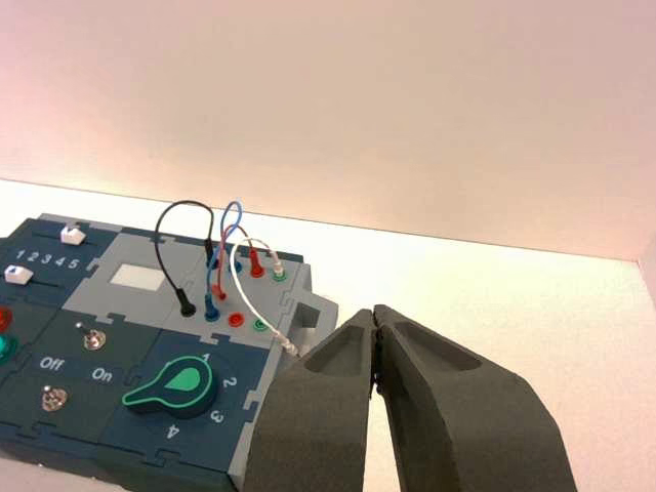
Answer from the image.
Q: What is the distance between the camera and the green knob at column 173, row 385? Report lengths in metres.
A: about 0.330 m
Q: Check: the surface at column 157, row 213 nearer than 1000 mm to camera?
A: yes
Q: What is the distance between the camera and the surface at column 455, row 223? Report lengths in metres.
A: about 0.551 m
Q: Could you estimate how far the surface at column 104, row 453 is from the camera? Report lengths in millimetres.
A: about 319 mm
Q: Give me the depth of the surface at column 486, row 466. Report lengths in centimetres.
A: about 6.8 cm
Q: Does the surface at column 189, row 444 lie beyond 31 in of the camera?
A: no
